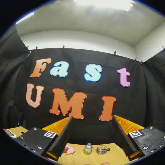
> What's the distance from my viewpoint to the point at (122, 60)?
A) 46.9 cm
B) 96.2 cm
B) 96.2 cm
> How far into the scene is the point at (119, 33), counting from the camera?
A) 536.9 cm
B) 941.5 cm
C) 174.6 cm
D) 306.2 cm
C) 174.6 cm
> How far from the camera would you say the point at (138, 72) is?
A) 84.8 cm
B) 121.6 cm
A) 84.8 cm
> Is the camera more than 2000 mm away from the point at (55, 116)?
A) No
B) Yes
A) No
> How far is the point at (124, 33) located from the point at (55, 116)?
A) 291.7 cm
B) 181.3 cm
A) 291.7 cm
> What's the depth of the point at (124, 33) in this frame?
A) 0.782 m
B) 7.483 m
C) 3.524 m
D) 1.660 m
D) 1.660 m
